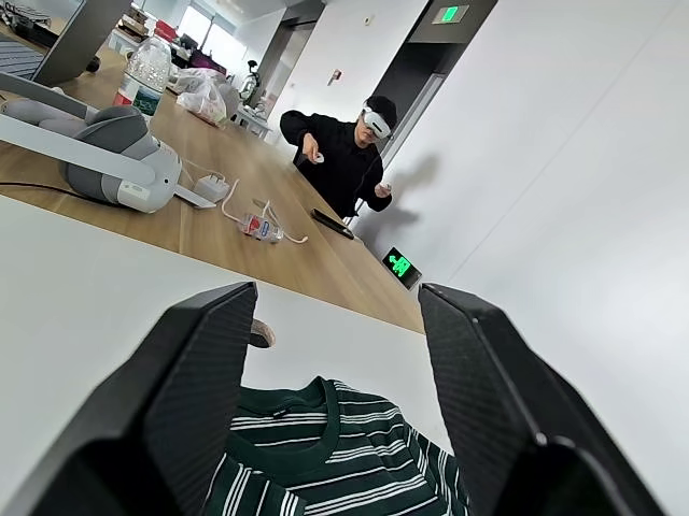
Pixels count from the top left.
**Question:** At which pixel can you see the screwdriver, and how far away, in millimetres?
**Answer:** This photo doesn't show any screwdriver.

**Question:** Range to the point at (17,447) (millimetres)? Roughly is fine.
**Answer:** Around 168 millimetres

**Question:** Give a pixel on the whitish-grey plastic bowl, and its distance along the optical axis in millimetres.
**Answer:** The camera can't see the whitish-grey plastic bowl from here.

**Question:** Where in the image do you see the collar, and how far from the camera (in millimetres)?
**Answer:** (312,400), 324 millimetres

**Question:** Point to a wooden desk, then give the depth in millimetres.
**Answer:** (334,274), 687 millimetres

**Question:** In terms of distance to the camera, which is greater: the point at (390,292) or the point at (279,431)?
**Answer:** The point at (390,292)

